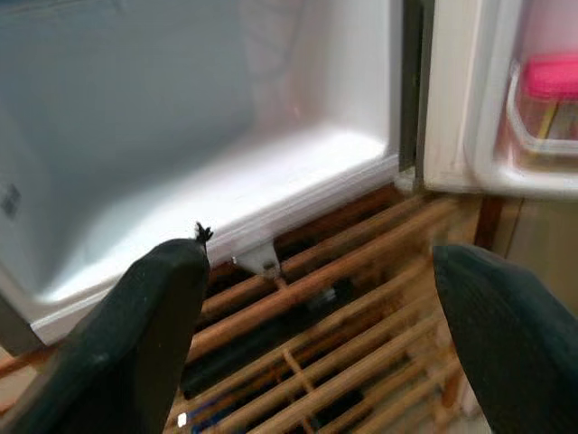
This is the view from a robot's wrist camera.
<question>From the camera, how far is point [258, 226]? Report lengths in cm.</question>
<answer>35</answer>
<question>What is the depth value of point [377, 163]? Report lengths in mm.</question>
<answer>406</answer>
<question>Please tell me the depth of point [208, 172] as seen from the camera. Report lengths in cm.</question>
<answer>44</answer>
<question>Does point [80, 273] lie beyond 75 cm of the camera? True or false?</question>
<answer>False</answer>
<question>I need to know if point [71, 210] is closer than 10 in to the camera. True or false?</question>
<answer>False</answer>
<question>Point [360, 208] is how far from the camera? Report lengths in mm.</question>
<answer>417</answer>
